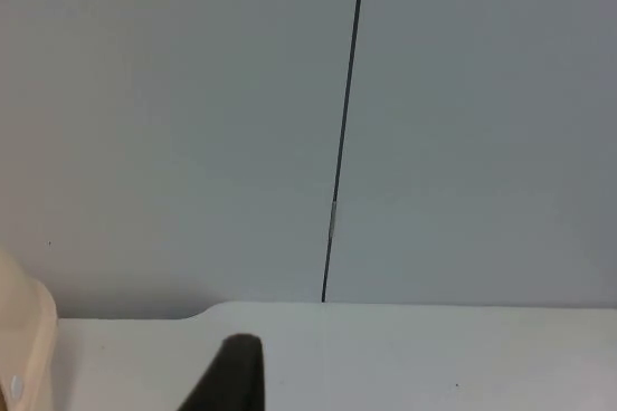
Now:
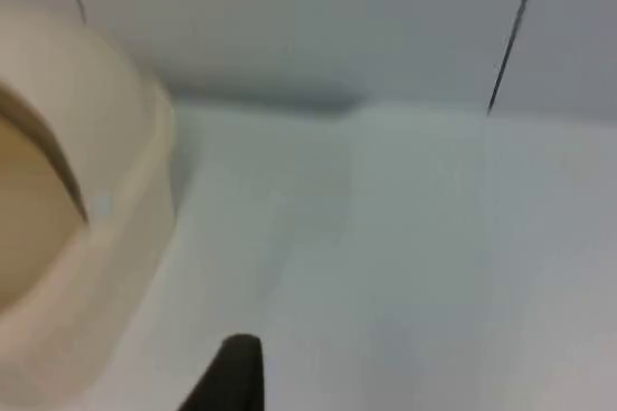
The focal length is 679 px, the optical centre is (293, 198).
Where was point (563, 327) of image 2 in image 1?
out of view
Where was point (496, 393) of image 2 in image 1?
out of view
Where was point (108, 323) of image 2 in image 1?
out of view
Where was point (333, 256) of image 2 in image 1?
out of view
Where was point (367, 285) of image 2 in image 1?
out of view
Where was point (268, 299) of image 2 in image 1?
out of view
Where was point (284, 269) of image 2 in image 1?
out of view
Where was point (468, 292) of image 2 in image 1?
out of view
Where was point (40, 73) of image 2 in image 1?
out of view
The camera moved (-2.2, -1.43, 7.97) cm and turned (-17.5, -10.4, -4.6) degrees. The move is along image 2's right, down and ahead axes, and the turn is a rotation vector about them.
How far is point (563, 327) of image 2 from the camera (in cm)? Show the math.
In image 1: out of view, so can't triangulate
Depth ≈ 52.2 cm
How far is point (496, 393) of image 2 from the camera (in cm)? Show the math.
In image 1: out of view, so can't triangulate
Depth ≈ 48.9 cm
